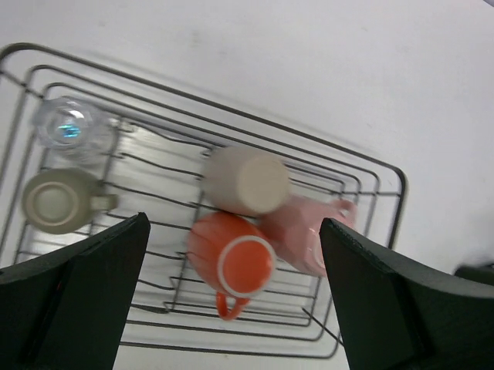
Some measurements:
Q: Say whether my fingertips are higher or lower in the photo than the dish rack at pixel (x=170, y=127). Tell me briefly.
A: In the photo, the fingertips appear lower than the dish rack at pixel (x=170, y=127).
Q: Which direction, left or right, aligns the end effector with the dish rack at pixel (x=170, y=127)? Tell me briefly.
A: Left, as far as I can tell.
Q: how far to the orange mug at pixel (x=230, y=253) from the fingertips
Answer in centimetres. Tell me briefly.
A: About 12.6 centimeters from the orange mug at pixel (x=230, y=253).
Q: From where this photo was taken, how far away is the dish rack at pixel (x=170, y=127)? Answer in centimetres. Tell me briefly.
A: The depth is 37.0 centimeters.
